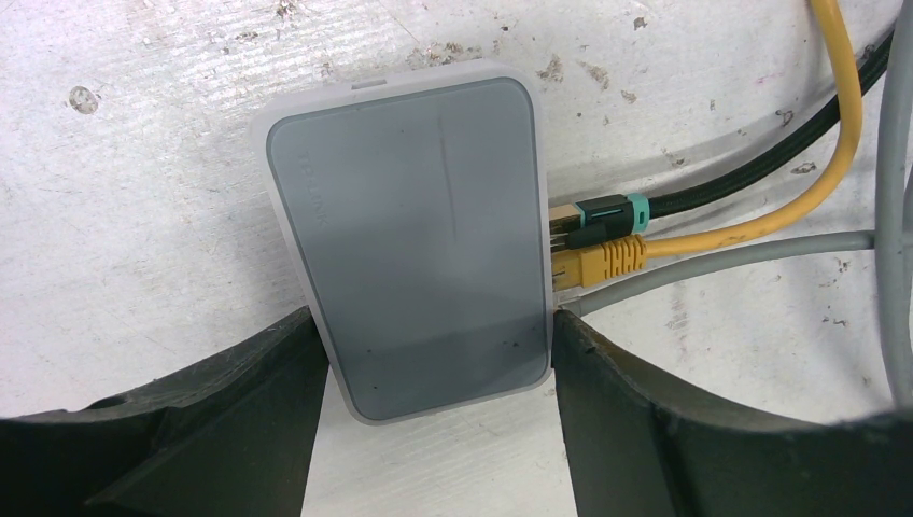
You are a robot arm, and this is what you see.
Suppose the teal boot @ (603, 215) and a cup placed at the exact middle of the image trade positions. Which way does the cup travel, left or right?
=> Right
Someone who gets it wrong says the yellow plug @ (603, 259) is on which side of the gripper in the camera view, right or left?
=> Left
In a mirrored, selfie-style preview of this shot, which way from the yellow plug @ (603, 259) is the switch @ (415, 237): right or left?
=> Right
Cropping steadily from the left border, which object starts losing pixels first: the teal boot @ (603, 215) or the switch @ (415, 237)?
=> The switch
